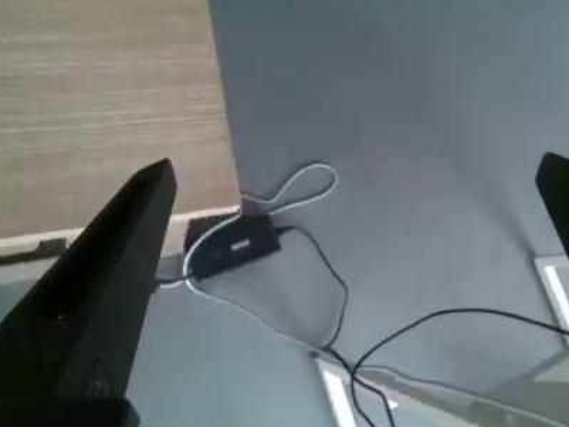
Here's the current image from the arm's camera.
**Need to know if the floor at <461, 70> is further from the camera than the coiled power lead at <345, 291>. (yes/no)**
yes

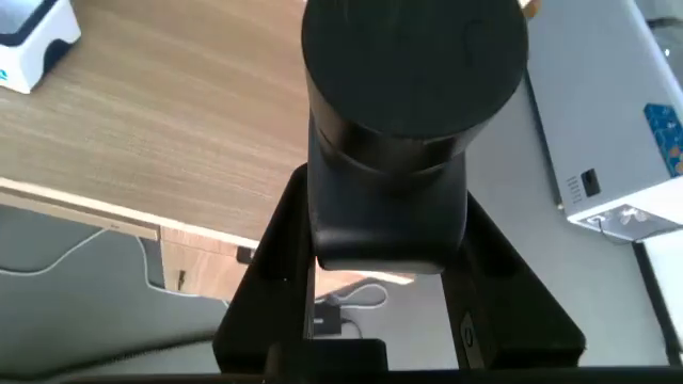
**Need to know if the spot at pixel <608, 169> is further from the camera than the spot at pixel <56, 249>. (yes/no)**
yes

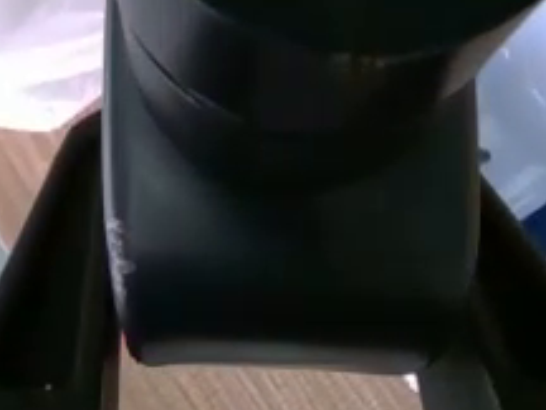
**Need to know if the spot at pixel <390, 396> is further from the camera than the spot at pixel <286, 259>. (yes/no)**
yes

